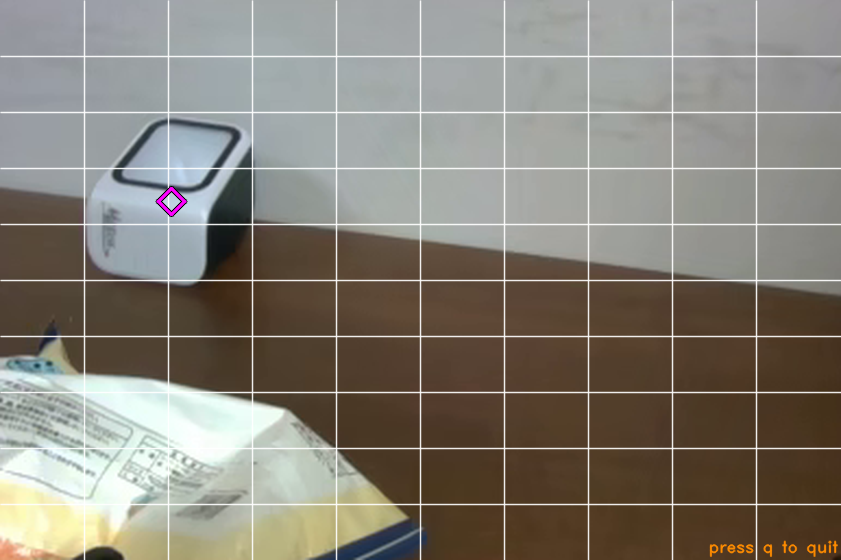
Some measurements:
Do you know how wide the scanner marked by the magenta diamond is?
11.9 cm
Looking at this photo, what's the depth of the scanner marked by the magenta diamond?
49.3 cm
